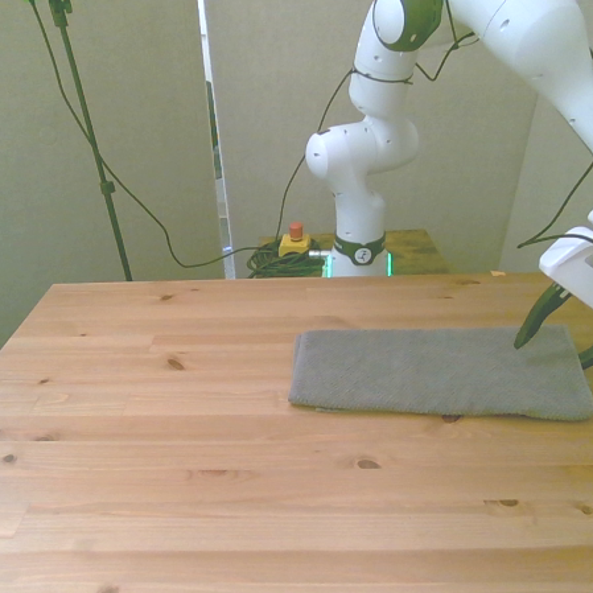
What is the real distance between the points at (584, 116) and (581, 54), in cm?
8.4
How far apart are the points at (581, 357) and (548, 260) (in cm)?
15.9
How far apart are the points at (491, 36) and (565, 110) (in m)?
0.15
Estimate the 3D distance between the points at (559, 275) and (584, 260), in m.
0.03
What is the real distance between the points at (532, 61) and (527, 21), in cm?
5.0
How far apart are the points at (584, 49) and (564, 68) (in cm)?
3.0
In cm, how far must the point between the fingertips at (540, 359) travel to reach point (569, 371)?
4.2
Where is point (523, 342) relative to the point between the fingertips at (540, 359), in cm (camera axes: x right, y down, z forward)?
-3.3, -2.5, -2.0
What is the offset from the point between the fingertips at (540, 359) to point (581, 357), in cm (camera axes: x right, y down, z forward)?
5.3, -0.4, -0.7
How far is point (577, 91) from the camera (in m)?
0.72
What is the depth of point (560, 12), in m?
0.64
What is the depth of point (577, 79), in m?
0.71
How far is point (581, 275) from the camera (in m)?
0.64
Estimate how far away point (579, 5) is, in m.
0.65
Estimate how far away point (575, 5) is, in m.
0.65
